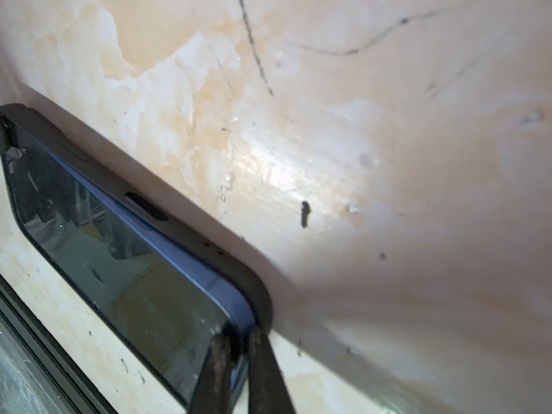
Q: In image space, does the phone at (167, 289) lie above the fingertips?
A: yes
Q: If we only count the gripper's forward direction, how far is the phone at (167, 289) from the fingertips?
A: about 0.017m
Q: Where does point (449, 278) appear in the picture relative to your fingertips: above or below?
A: above
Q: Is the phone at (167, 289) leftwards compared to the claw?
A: yes
